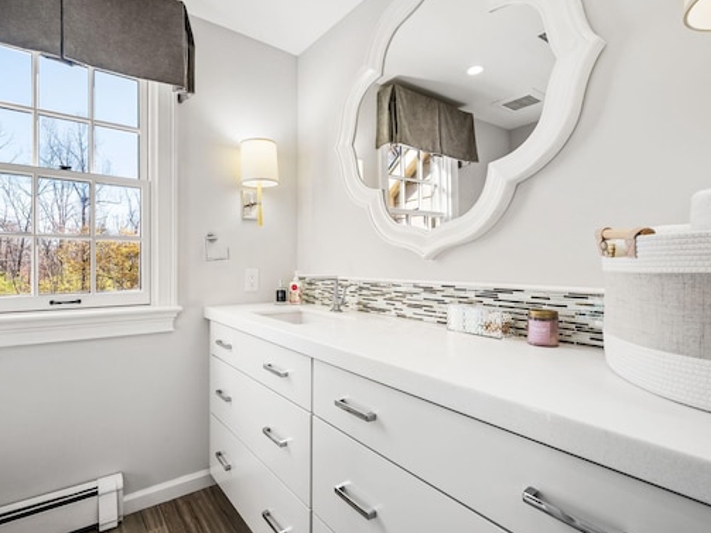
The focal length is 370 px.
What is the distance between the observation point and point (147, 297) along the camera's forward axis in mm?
1908

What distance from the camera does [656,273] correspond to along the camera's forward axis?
27.1 inches

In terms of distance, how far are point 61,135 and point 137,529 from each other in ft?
6.09

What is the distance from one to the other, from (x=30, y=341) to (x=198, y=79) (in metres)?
1.53

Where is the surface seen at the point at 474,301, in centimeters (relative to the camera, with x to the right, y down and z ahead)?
(44, 13, 141)

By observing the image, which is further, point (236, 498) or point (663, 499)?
point (236, 498)

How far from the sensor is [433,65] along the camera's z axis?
5.11ft

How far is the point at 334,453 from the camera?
110 cm

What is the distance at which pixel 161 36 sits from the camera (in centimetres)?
176

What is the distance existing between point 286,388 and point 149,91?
169 centimetres

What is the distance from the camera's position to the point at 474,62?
4.58 feet

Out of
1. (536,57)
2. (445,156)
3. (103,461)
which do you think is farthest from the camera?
(103,461)

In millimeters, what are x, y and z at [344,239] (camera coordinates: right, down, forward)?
(-66, -147, 2034)

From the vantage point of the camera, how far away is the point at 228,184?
212 centimetres

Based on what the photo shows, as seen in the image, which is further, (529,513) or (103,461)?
(103,461)

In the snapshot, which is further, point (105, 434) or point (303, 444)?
point (105, 434)

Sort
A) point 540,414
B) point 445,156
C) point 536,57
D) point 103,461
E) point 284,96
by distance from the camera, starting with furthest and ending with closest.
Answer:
point 284,96 → point 103,461 → point 445,156 → point 536,57 → point 540,414

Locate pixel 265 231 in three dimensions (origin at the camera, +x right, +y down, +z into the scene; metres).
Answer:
(-0.56, -0.22, 2.27)

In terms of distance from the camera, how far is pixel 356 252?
1952 mm

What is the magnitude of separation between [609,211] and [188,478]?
2.26 metres

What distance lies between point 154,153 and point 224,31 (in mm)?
834

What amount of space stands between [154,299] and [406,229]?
1.33 metres

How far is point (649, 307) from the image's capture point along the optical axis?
699 mm
